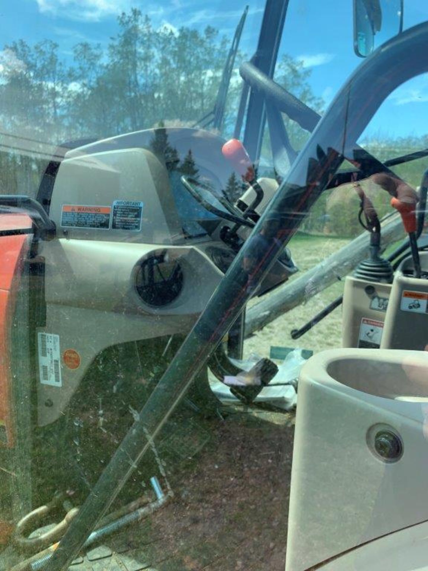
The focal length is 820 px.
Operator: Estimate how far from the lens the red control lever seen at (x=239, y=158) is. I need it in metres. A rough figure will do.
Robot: Its depth is about 1.39 m.
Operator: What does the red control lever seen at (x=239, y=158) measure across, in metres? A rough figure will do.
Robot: About 0.03 m.
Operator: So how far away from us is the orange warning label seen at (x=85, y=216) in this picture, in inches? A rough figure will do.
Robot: 61 in or so.
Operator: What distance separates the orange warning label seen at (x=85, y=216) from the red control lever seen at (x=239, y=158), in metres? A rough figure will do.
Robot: Somewhere around 0.34 m.
